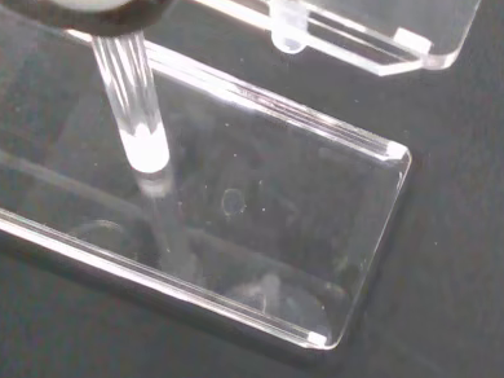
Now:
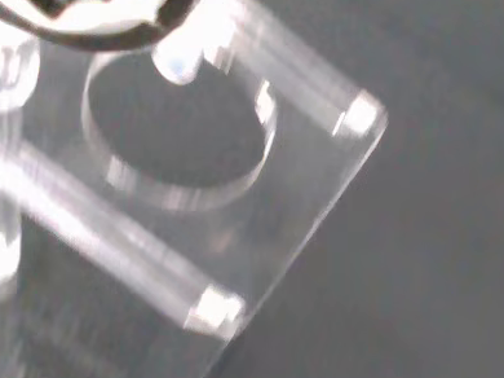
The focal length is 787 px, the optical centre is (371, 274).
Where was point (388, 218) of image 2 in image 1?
out of view
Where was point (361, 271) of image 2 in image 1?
out of view
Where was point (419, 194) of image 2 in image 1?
out of view
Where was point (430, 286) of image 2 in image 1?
out of view
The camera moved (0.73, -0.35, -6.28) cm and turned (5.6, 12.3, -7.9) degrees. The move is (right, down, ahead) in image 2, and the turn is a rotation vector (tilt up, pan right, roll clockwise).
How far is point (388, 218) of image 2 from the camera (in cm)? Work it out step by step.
In image 1: out of view, so can't triangulate
Depth by eye ≈ 44.6 cm
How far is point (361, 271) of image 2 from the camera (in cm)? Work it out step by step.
In image 1: out of view, so can't triangulate
Depth by eye ≈ 42.7 cm
